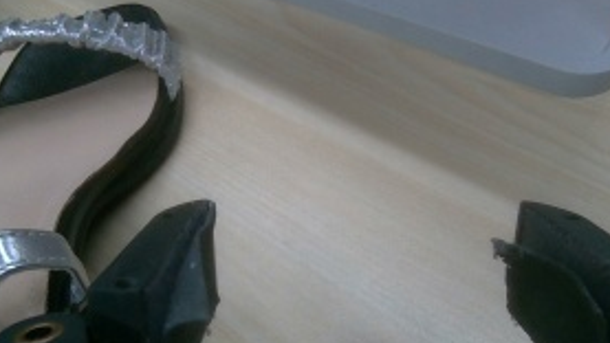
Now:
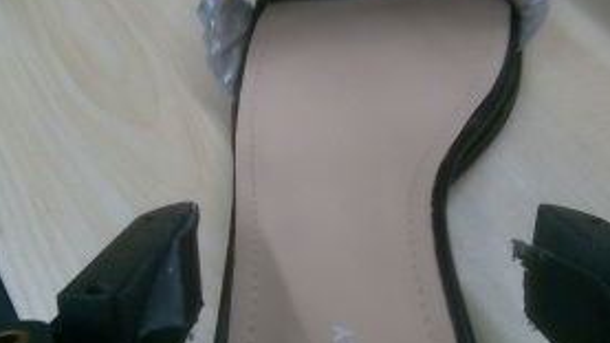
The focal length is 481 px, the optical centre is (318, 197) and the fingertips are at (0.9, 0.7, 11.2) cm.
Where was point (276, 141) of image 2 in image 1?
out of view
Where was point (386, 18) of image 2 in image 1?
[79, 101]
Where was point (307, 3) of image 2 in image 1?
[21, 104]
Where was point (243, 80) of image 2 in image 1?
out of view
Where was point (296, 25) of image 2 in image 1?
[11, 119]
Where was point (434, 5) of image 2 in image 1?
[112, 85]
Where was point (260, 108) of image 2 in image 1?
out of view
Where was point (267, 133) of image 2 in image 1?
out of view
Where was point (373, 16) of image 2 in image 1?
[70, 102]
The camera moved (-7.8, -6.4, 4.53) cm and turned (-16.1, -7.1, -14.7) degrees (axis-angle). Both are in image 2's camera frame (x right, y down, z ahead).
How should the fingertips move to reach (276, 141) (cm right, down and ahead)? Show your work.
Same point in image 1: out of view, so can't triangulate
Depth by eye ≈ 13.5 cm
Right of the camera = (x − centre x) × depth ÷ focal length = (276 − 318) × 13.5 ÷ 481 = -1.2 cm
Down from the camera = (y − centre y) × depth ÷ focal length = (141 − 197) × 13.5 ÷ 481 = -1.6 cm
From the fingertips = (right, down, depth) − fingertips = (-1.2, -1.6, 13.5) − (0.9, 0.7, 11.2) = (-2.1, -2.3, 2.3) cm
Between the fingers? no
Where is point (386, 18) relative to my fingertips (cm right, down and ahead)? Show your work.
Same point in image 1: (79, 101)
Lens distortion: small
Corrected for the turn = (79, 101) rotated by (16.1, 7.1, 14.7) degrees = (177, -98)
Disparity in x = 177 − 386 = -209 px
Pixels from centre = 177 − 318 = -141 px
Depth = (focal length × move right − pixels from centre × move ahead) ÷ disparity = (481 × (-7.8) − (-141) × 4.53) ÷ (-209) = (-3751.8 − (-638.73)) ÷ (-209) = -3113.07 ÷ (-209) = 14.9 cm
Right of the camera = (x − centre x) × depth ÷ focal length = (386 − 318) × 14.9 ÷ 481 = 2.1 cm
Down from the camera = (y − centre y) × depth ÷ focal length = (18 − 197) × 14.9 ÷ 481 = -5.5 cm
From the fingertips = (right, down, depth) − fingertips = (2.1, -5.5, 14.9) − (0.9, 0.7, 11.2) = (1.2, -6.2, 3.7) cm
Between the fingers? no
